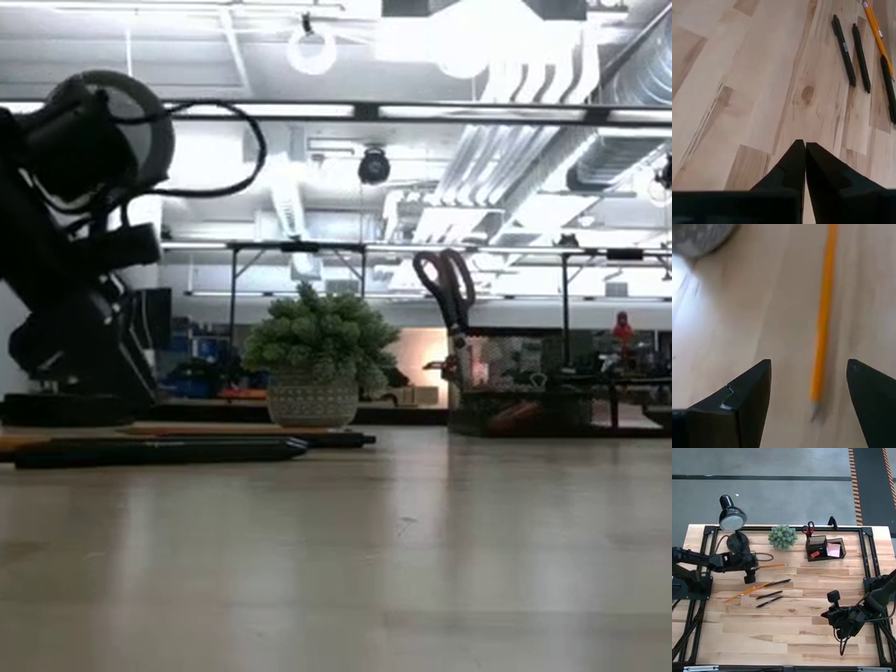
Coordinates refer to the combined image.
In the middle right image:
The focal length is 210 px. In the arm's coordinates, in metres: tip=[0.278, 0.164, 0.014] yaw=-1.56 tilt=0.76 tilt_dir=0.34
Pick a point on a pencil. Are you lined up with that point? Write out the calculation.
Pencil: at (821, 326)
Where the gripper would land if it went straight down: (822, 377)
Offset right in the image ≈ 0.001 m
Offset up in the image ≈ 0.035 m
Image right, in the arm's axes = (cos(yaw), sin(yaw)) = (cos(-1.56), sin(-1.56)) = (0.011, -1.000)
Image up, in the arm's axes = (-sin(yaw), cos(yaw)) = (1.000, 0.011)
Move = offset right · image right + offset up · image up = 0.001 · (0.011, -1.000) + 0.035 · (1.000, 0.011) = (0.035, -0.001) m
Goal = tip + move = (0.278, 0.164) + (0.035, -0.001) = (0.313, 0.163) m
Length of the move = √(0.035² + (-0.001)²) = 0.035 m
Lined up (within 0.02 m)? 0.035 ≥ 0.02, so no
